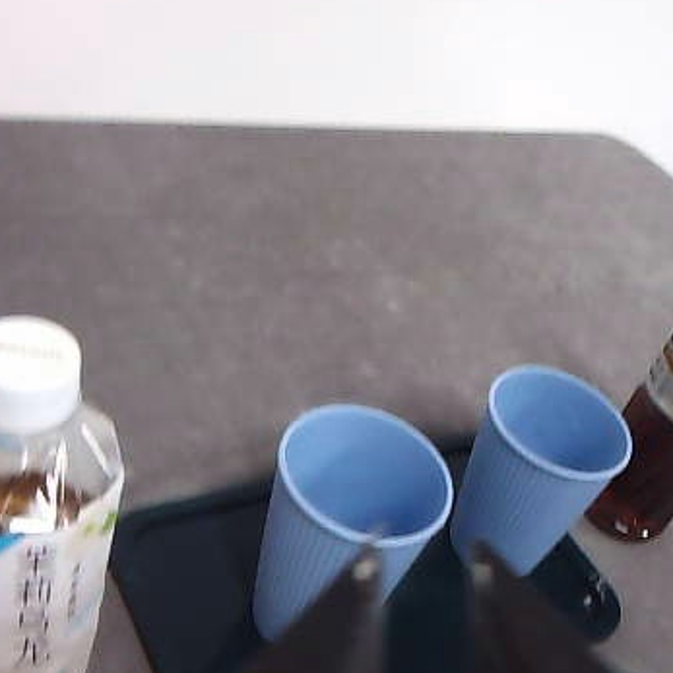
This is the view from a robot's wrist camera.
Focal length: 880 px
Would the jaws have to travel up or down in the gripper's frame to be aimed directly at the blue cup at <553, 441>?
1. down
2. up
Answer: 1.
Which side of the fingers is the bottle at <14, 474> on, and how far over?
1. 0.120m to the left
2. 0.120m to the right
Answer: 1.
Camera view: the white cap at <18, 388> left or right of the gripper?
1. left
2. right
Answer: 1.
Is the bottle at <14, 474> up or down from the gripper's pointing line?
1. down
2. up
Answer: 1.
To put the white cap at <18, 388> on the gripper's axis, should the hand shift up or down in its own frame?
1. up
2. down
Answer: 2.
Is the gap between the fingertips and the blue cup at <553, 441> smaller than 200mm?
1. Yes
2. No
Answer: 2.
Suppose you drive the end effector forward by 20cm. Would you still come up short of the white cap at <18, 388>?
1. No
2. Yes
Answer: 1.
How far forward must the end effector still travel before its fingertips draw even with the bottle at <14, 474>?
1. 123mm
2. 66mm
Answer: 1.
